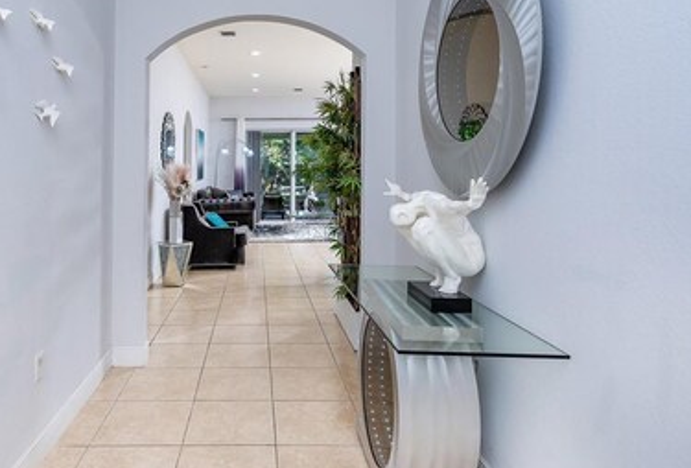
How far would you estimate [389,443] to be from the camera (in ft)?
7.66

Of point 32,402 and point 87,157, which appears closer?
point 32,402

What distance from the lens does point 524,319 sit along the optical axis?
1964 millimetres

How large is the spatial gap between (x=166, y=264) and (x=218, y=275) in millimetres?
977

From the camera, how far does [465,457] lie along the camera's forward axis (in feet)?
6.95

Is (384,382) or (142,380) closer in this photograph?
(384,382)

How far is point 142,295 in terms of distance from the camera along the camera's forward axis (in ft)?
11.2

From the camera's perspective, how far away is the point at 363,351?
266 cm

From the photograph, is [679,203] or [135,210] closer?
[679,203]

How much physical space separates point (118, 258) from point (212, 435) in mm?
1413

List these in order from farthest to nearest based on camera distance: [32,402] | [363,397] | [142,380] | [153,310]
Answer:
[153,310], [142,380], [363,397], [32,402]

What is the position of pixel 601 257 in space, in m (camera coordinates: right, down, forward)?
(0.69, 0.05, 1.54)

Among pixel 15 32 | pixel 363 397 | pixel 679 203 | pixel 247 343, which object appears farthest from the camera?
pixel 247 343

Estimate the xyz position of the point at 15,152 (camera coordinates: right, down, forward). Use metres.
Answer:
(-1.38, -0.34, 1.86)

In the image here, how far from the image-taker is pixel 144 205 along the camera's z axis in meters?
3.35

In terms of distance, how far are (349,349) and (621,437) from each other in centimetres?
267

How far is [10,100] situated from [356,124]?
2.97 meters

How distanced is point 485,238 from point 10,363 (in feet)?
6.63

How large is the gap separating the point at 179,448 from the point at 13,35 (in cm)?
207

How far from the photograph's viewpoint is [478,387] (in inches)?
89.6

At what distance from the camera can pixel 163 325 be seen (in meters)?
4.40

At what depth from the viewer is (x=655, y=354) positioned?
1365mm

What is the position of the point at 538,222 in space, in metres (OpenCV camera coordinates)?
(0.64, -0.05, 1.84)
